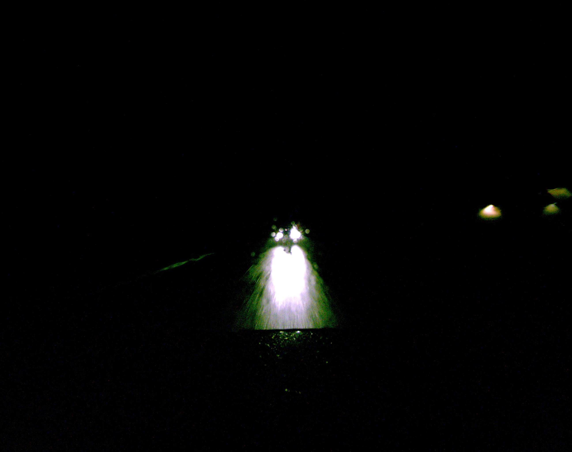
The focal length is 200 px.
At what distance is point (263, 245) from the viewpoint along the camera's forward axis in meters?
18.6

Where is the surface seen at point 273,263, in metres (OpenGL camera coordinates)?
(-0.65, -1.61, -9.17)

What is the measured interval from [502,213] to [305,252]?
2406 inches

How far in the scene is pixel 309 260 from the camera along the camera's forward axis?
9.74 m

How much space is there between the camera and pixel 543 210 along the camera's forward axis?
155 feet

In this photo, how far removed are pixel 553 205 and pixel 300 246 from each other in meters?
69.1

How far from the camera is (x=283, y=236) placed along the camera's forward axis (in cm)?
1866

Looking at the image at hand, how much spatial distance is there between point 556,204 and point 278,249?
7209 centimetres

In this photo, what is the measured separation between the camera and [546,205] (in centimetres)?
4736

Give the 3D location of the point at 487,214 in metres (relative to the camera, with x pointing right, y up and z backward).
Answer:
(47.54, 3.34, -47.72)

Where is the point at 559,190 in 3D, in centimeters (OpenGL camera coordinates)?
(8554, 1173, -6303)

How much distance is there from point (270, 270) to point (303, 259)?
8.93ft

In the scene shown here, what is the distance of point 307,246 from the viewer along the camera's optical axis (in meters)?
16.2

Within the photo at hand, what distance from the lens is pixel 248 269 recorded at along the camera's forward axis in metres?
8.12

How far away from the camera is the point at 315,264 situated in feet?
29.1

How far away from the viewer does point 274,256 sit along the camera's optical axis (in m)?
11.5

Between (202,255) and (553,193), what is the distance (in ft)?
345
